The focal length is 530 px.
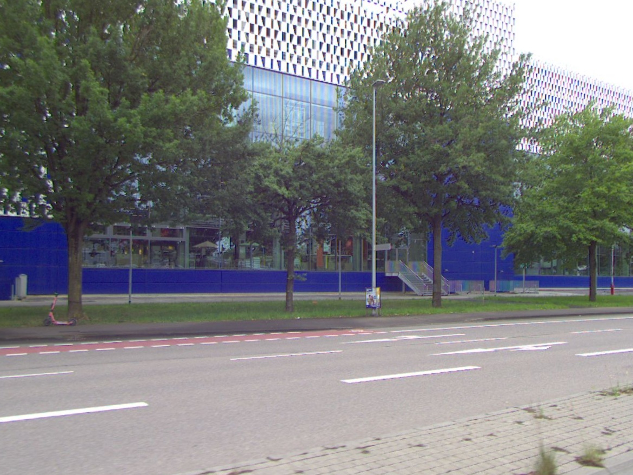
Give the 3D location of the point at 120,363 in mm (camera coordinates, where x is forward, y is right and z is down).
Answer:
(9672, -3709, 2280)

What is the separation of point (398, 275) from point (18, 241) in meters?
31.3

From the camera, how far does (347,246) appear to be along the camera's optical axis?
58.2 meters

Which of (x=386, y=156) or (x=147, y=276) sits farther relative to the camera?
(x=147, y=276)

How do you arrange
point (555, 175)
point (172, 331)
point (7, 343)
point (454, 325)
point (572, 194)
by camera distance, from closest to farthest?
point (7, 343) < point (172, 331) < point (454, 325) < point (555, 175) < point (572, 194)

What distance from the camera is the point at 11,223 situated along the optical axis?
3146cm

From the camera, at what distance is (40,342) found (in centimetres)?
1355

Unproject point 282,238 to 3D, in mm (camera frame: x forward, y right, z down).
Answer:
(30108, -1952, 88)

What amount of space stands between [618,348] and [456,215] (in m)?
25.1

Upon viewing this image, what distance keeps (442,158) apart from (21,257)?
25.5 meters

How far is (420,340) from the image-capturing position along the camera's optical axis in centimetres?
1406

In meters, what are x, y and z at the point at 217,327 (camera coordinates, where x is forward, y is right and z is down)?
(18.18, -3.47, 2.99)

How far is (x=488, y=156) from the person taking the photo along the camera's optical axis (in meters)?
32.0

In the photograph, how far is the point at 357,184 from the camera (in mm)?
25548

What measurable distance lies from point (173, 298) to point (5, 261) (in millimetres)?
11590

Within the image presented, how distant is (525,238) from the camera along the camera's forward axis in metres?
42.7

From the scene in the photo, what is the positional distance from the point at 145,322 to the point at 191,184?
17.8ft

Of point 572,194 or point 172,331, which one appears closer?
point 172,331

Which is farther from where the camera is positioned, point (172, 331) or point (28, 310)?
point (28, 310)

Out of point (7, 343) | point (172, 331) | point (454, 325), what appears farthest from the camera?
point (454, 325)

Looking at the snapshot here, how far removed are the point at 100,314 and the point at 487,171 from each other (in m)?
19.7

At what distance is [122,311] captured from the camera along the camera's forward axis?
23.5 metres

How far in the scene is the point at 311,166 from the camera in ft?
80.2
